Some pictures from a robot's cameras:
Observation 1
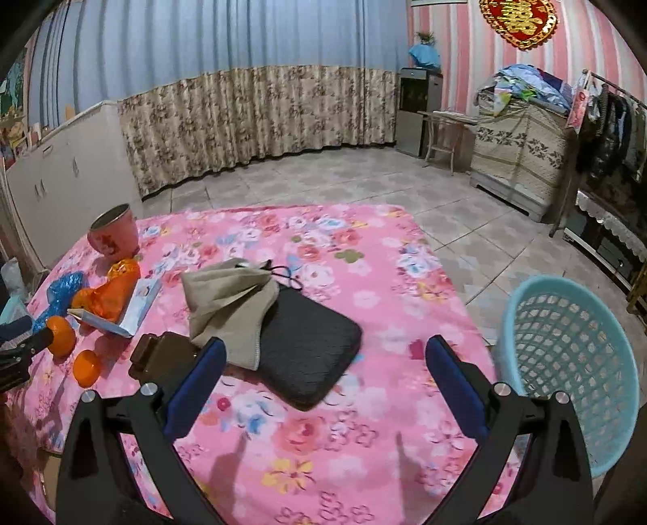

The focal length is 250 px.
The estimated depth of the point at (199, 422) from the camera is 0.14m.
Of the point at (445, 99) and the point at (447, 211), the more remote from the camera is the point at (445, 99).
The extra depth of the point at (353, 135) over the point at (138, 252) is 2.15m.
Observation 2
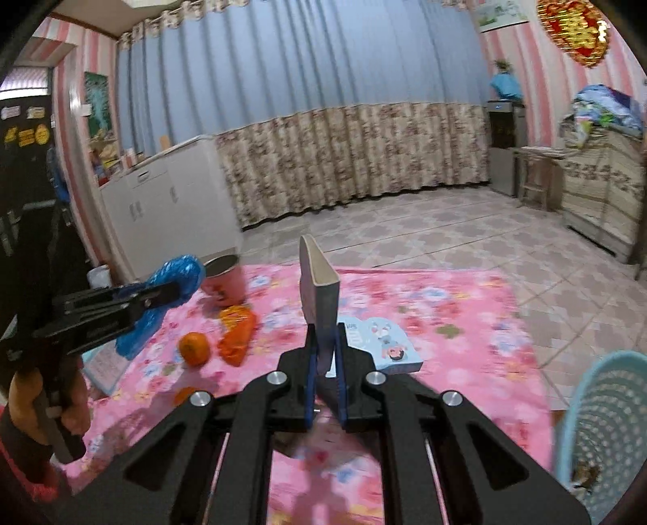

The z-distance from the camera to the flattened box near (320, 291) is 0.09m.
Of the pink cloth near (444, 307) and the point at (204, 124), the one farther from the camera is the point at (204, 124).
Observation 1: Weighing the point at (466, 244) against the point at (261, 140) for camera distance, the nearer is the point at (466, 244).
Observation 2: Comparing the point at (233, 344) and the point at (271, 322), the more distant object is the point at (271, 322).
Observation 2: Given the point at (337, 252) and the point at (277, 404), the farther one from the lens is the point at (337, 252).
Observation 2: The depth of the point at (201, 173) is 1.42m.
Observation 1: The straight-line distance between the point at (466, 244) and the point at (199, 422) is 1.29m.
